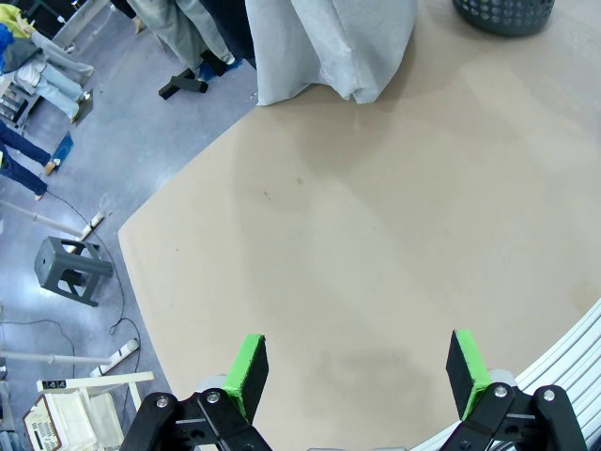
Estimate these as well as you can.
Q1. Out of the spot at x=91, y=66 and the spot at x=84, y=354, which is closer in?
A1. the spot at x=84, y=354

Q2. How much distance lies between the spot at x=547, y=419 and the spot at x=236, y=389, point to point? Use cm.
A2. ~9 cm

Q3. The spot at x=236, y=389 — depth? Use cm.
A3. ~10 cm

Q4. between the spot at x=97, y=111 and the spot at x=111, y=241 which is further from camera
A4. the spot at x=97, y=111

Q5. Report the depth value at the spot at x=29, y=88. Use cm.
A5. ~207 cm

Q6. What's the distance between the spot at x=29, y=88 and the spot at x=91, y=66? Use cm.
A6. ~98 cm

